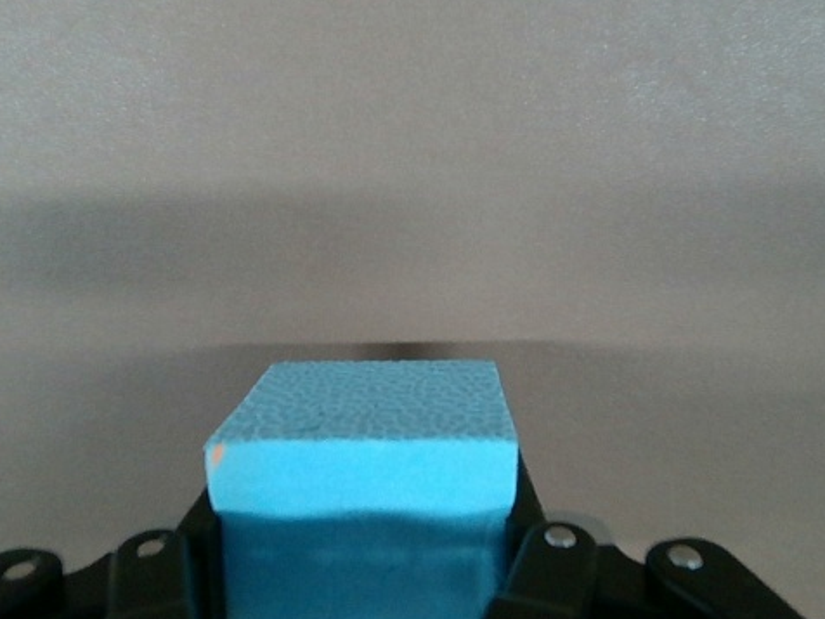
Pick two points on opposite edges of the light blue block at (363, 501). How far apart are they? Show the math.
True size ~ 5.6 cm
Opposite edges: (212, 501), (513, 501)
Size in the image = 513 - 212 = 301 px
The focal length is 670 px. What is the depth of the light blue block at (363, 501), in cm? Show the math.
Distance from the camera = focal length * true size / size in the image = 670 * 5.6 / 301 = 12.5 cm
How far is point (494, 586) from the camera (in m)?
0.123
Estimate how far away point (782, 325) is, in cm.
20.6
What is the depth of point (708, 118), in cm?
20.0
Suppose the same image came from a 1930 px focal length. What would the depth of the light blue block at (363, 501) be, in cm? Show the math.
Distance from the camera = focal length * true size / size in the image = 1930 * 5.6 / 301 = 35.9 cm
